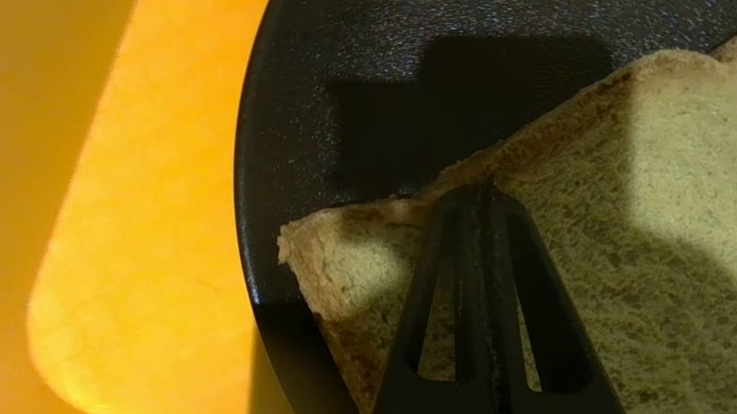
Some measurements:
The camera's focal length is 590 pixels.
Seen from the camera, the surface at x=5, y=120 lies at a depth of 14.2 cm.
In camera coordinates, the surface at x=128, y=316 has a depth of 14.2 cm.
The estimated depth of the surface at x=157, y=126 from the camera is 14.5 cm.
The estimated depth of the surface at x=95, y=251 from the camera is 14.4 cm.
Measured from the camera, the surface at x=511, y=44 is 13.9 cm away.
